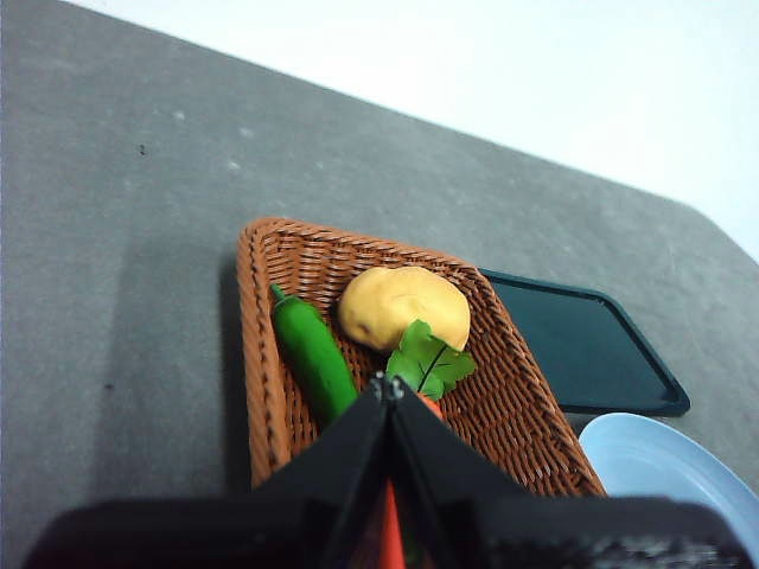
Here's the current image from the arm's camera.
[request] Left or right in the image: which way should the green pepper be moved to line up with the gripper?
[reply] right
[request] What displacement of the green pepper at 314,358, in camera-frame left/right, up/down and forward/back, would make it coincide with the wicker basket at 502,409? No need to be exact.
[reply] 12 cm right, 4 cm down and 4 cm forward
